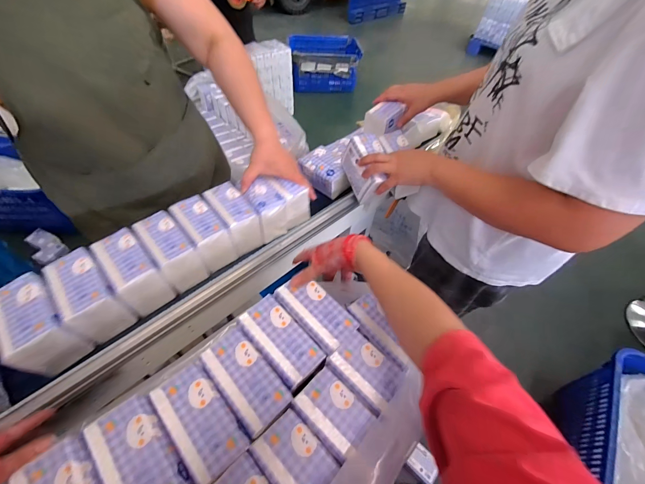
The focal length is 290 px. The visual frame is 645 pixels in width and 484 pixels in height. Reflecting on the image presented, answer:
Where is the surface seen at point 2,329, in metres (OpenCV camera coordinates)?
(-0.423, 0.116, 0.379)

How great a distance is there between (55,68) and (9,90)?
0.237ft

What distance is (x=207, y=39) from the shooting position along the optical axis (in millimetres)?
553

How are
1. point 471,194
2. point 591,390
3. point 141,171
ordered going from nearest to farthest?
point 471,194
point 141,171
point 591,390

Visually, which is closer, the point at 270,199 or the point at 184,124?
the point at 270,199

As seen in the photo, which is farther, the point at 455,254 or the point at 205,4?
the point at 455,254

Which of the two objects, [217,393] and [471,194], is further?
[471,194]

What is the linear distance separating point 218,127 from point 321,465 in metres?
1.276

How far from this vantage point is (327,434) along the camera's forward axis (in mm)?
331

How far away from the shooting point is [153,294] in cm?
47.1

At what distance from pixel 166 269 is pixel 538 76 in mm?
609

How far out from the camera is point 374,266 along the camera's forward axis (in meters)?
0.379

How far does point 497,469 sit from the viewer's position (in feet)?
0.591

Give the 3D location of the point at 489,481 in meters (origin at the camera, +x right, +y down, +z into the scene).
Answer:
(0.106, 0.153, 0.183)

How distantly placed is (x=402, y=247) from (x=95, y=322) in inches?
51.01

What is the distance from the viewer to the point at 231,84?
1.909 feet

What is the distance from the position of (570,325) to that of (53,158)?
2164 mm

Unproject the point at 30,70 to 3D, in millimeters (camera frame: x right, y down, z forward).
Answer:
(-443, -260, 436)

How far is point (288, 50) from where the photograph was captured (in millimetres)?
2270

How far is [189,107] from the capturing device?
688 mm

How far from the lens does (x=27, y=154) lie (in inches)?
21.70

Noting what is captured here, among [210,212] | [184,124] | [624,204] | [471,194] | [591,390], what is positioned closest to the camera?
[624,204]

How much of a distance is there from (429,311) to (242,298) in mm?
376
